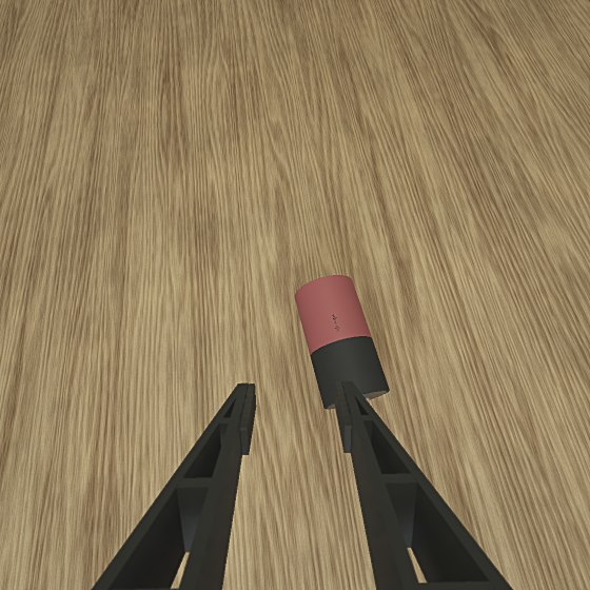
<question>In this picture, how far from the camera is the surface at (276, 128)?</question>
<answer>282 mm</answer>
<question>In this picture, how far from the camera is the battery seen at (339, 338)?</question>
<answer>181 mm</answer>
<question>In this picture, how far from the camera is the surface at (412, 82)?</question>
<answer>292 mm</answer>
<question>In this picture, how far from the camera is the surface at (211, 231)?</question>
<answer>249 mm</answer>
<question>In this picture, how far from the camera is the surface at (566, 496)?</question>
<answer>178 mm</answer>
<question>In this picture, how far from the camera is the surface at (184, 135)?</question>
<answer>285 mm</answer>
